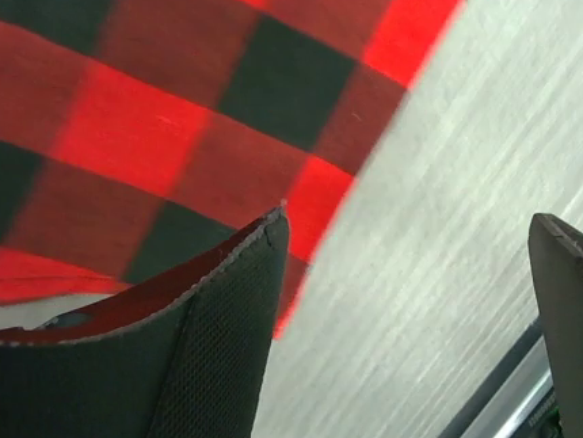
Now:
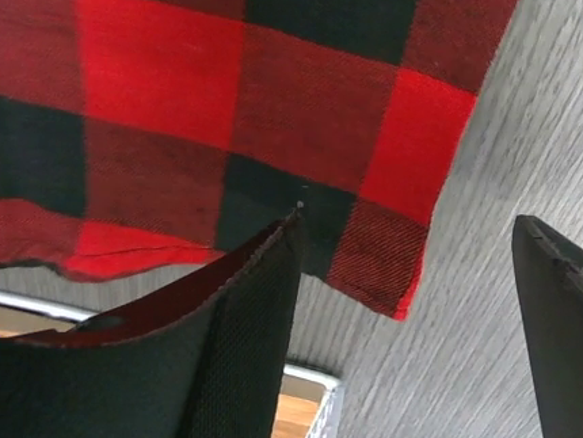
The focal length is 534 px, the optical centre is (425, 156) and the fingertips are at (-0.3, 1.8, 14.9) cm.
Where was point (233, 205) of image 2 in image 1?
[153, 243]
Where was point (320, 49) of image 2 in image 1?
[260, 135]
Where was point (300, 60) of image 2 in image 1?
[244, 141]
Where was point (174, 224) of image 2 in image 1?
[88, 256]
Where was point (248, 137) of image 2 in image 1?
[188, 191]
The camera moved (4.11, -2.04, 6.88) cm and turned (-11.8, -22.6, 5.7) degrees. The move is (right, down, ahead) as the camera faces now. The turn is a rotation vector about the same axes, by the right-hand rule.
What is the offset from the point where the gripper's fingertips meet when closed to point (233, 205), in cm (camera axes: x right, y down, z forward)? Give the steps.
Match in image 1: (153, 243)
Lens distortion: small
Without the rotation = (153, 243) rotated by (11.8, 22.6, -5.7) degrees = (390, 141)
Shift in x = 390 − 233 = 157 px
Pixels from centre = 390 − 425 = -35 px
Depth = (focal length × move right − pixels from centre × move ahead) ÷ shift = (534 × 4.11 − (-35) × 6.88) ÷ 157 = (2194.74 − (-240.8)) ÷ 157 = 2435.54 ÷ 157 = 15.5 cm
Right of the camera = (x − centre x) × depth ÷ focal length = (233 − 425) × 15.5 ÷ 534 = -5.6 cm
Down from the camera = (y − centre y) × depth ÷ focal length = (205 − 156) × 15.5 ÷ 534 = 1.4 cm
From the fingertips = (right, down, depth) − fingertips = (-5.6, 1.4, 15.5) − (-0.3, 1.8, 14.9) = (-5.3, -0.4, 0.6) cm
If I closed now, would that point be between the fingertips? no
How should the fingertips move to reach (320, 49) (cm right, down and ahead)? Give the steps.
Match in image 1: (260, 135)
Lens distortion: small
Without the rotation = (260, 135) rotated by (11.8, 22.6, -5.7) degrees = (468, 30)
Shift in x = 468 − 320 = 148 px
Pixels from centre = 468 − 425 = 43 px
Depth = (focal length × move right − pixels from centre × move ahead) ÷ shift = (534 × 4.11 − 43 × 6.88) ÷ 148 = (2194.74 − 295.84) ÷ 148 = 1898.9 ÷ 148 = 12.8 cm
Right of the camera = (x − centre x) × depth ÷ focal length = (320 − 425) × 12.8 ÷ 534 = -2.5 cm
Down from the camera = (y − centre y) × depth ÷ focal length = (49 − 156) × 12.8 ÷ 534 = -2.6 cm
From the fingertips = (right, down, depth) − fingertips = (-2.5, -2.6, 12.8) − (-0.3, 1.8, 14.9) = (-2.2, -4.4, -2.1) cm
If I closed now, would that point be between the fingertips? no
